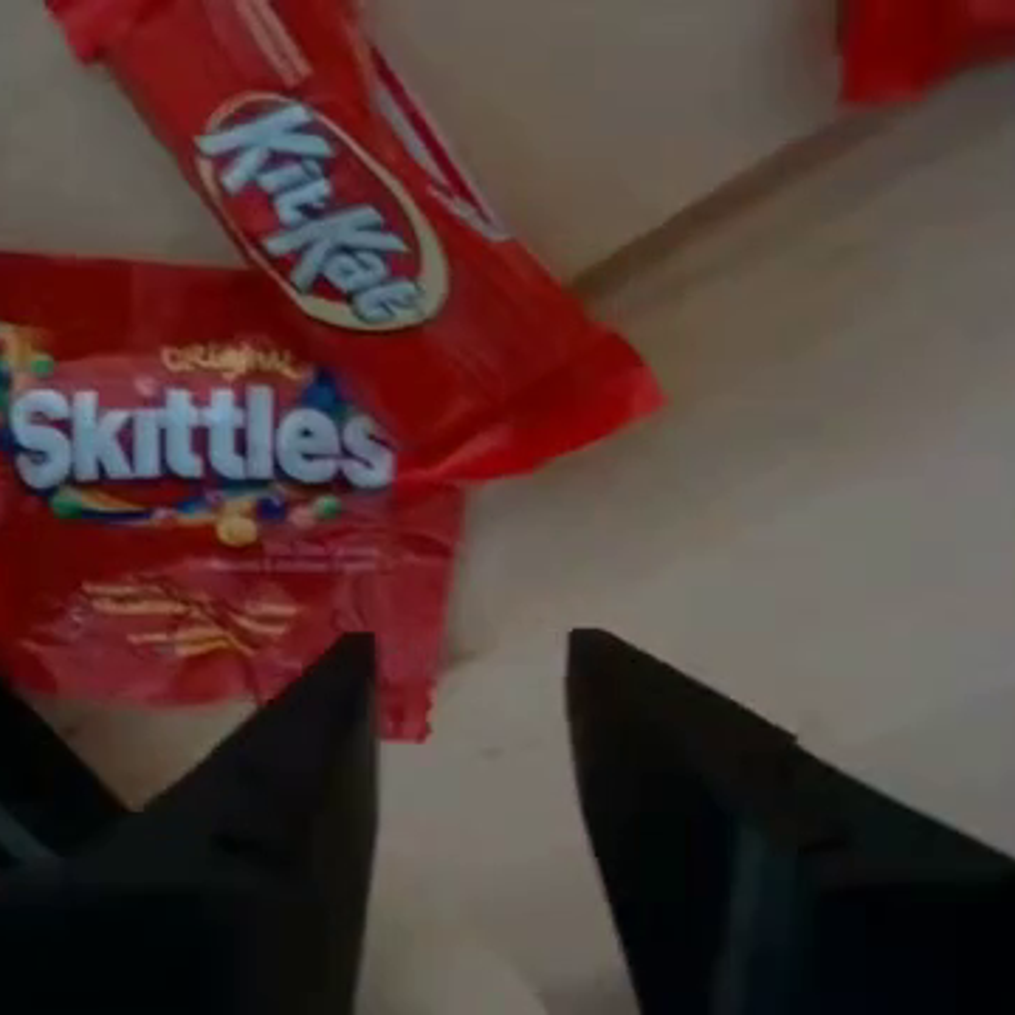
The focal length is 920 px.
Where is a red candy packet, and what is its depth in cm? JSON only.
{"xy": [184, 531], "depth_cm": 13.5}
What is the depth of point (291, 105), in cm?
11.1
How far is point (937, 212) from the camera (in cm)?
11.9
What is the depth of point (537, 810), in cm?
16.5
